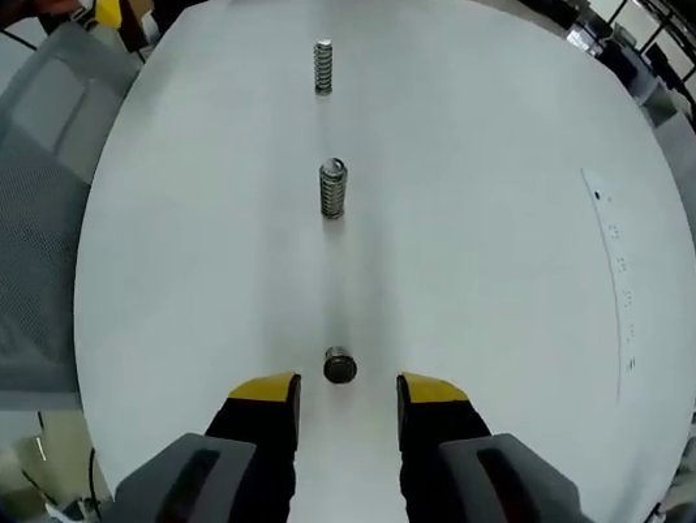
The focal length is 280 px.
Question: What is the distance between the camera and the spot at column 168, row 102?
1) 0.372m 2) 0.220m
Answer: 2) 0.220m

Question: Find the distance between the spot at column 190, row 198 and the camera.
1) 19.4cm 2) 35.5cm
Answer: 1) 19.4cm

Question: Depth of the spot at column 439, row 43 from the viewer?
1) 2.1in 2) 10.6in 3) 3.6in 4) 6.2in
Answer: 2) 10.6in

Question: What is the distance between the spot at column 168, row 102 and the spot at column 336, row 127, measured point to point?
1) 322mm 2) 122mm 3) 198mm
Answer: 3) 198mm

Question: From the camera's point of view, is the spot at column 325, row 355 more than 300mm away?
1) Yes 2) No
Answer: 2) No

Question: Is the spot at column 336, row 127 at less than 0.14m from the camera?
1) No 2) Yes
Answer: 1) No

